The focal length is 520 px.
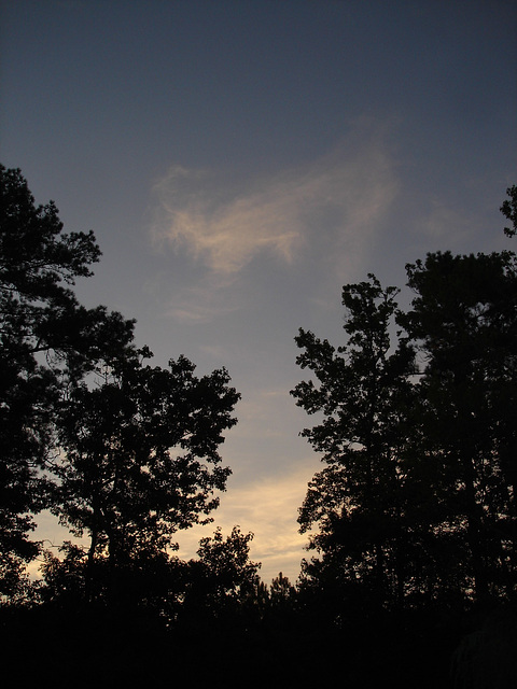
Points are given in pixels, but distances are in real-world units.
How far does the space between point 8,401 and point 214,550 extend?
31.8ft

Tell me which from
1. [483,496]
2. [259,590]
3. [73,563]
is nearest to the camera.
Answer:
[483,496]

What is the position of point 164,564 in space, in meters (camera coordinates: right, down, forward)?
(-3.35, 7.83, 18.42)

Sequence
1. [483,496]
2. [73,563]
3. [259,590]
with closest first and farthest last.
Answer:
[483,496] < [73,563] < [259,590]

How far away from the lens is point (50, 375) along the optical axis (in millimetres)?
16766

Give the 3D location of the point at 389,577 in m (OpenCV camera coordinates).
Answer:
(4.85, 8.64, 19.20)

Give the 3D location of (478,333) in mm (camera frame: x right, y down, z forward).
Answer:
(6997, -359, 16469)

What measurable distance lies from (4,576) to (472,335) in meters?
17.7

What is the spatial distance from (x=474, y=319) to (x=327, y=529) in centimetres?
946

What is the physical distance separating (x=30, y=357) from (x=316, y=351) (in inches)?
421

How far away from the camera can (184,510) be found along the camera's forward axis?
1977 centimetres

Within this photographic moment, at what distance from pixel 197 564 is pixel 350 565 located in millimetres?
5631

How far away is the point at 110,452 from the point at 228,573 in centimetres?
638

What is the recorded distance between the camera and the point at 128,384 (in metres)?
20.7

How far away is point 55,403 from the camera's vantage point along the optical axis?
1652 centimetres

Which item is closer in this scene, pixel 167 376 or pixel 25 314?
pixel 25 314

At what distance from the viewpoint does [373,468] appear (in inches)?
764

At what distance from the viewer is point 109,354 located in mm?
17844

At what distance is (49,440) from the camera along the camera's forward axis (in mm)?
17125

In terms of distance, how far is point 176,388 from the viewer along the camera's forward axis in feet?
69.7

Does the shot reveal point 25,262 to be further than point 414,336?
No

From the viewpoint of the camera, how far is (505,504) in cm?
1504

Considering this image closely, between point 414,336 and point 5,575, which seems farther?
point 414,336
